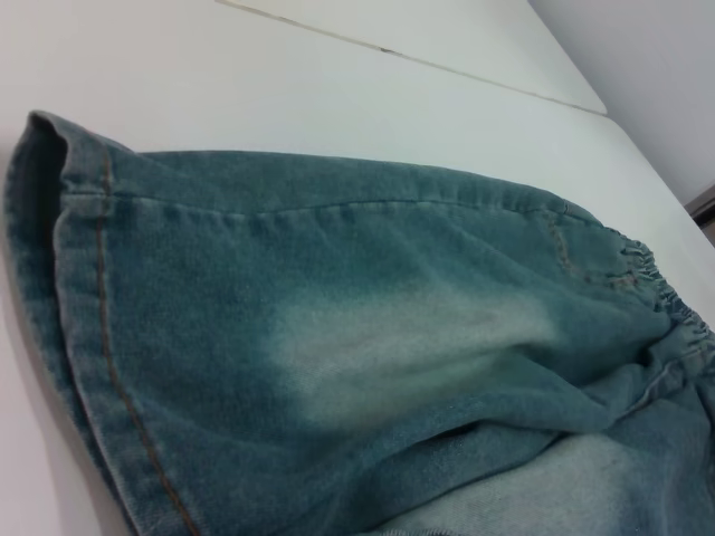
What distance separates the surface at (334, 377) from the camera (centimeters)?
29.3
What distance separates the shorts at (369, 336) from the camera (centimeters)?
32.1
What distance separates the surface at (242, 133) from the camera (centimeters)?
36.1
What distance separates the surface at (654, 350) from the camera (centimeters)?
47.0
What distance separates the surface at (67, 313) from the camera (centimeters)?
23.4
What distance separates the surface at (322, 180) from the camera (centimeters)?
36.6
